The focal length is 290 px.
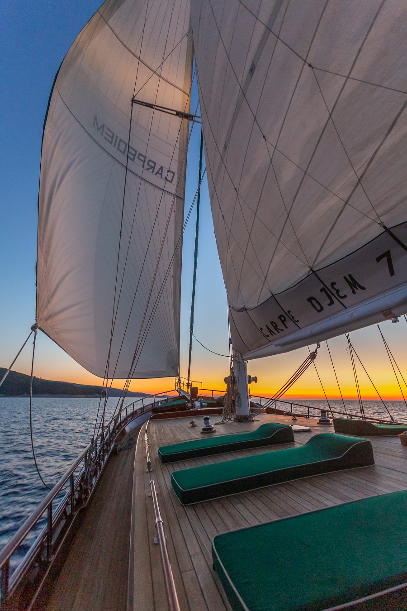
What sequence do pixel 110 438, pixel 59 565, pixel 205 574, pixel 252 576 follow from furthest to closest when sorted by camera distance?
pixel 110 438
pixel 59 565
pixel 205 574
pixel 252 576

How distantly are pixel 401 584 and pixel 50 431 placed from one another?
3579 centimetres

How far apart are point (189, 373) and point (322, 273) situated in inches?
615

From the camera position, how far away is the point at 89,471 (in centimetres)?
548

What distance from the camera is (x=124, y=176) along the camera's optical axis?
12156 mm

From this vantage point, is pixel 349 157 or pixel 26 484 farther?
pixel 26 484

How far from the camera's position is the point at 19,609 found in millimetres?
2436

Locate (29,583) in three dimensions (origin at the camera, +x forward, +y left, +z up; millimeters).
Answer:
(2830, 1718, -2746)

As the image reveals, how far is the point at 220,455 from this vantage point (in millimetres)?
6008

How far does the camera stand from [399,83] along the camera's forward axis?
192 centimetres

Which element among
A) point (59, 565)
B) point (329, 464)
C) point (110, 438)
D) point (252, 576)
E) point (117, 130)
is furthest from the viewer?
point (117, 130)

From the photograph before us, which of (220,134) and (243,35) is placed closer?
(243,35)

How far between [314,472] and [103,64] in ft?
47.6

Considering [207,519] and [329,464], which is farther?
[329,464]

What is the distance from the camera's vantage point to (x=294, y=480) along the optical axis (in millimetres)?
4363

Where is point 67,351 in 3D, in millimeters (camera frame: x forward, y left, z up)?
(10906, 5193, -1748)

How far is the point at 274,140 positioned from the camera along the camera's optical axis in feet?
10.6

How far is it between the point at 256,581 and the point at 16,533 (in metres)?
1.80

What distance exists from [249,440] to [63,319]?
756 cm

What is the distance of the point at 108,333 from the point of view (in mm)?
12422

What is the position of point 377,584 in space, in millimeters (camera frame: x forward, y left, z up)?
(1867, -1134, -1818)

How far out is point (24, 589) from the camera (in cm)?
272

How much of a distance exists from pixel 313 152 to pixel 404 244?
124 cm
